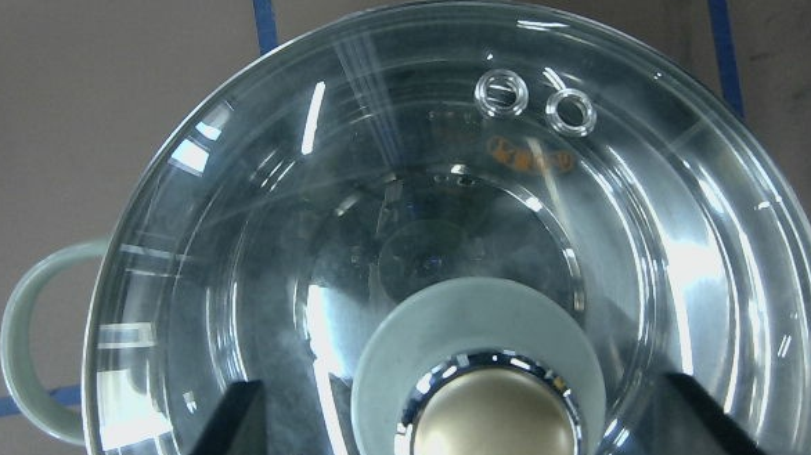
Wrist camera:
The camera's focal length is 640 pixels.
From the hand camera, give the knob's vertical offset from the gripper centerline. (Unit: cm) Answer in a sentence.
Answer: On the wrist cam picture, the knob is away from where the fingers aim, vertically, by 0.1cm down.
For this image, determine the depth of the knob. (Unit: cm) Answer in a sentence.
Answer: The camera's distance to the knob comes out to 14.0cm.
Left/right offset of the knob with respect to the end effector? (Unit: cm) Answer in a sentence.
Answer: The lateral shift required before the jaws line up with the knob is 0.7cm right.
